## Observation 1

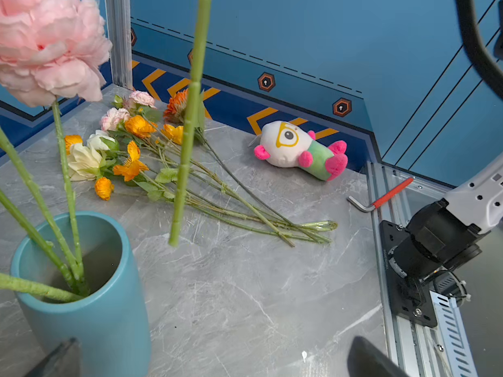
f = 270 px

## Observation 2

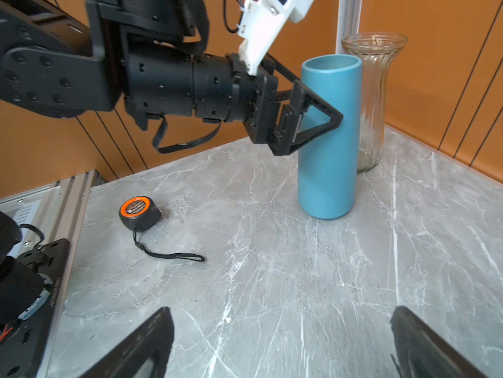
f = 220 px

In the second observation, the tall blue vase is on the right.
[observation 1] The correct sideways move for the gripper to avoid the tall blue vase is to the right.
